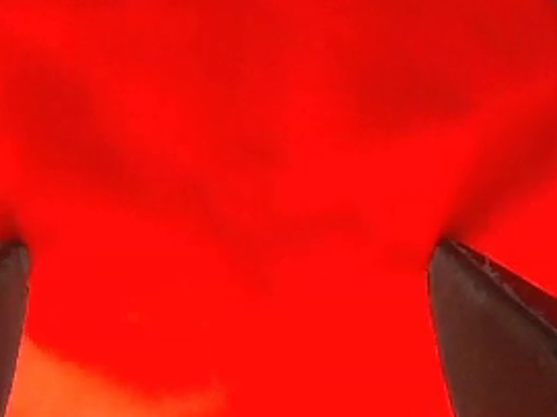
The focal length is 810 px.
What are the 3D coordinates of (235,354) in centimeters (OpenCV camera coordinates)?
(-0.9, 3.0, 16.9)

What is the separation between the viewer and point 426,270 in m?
0.156

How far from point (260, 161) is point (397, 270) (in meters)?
0.038

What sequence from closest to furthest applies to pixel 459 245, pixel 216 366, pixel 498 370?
1. pixel 498 370
2. pixel 459 245
3. pixel 216 366

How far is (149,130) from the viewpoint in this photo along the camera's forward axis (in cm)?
13.1

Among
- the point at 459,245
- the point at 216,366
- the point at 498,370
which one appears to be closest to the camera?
the point at 498,370

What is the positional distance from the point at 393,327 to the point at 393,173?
4.1cm

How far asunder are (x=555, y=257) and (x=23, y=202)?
9.8 cm

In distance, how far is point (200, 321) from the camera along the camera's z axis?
162mm

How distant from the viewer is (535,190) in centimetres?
14.3

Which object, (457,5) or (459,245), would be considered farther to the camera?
(459,245)

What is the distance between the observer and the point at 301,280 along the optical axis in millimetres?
156

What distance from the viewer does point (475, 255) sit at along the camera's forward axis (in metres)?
0.135

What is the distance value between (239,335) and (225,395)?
19 millimetres

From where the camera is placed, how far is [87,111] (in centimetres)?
12.8

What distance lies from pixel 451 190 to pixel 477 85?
0.071ft

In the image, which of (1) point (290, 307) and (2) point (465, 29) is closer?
(2) point (465, 29)

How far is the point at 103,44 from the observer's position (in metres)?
0.120

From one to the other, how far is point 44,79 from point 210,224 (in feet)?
0.132

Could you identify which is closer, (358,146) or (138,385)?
(358,146)

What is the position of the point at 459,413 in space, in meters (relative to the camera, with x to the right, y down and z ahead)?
(0.030, 0.034, 0.136)

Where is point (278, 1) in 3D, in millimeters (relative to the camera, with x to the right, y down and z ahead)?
(0, -31, 117)

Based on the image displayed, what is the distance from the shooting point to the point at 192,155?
5.30 inches
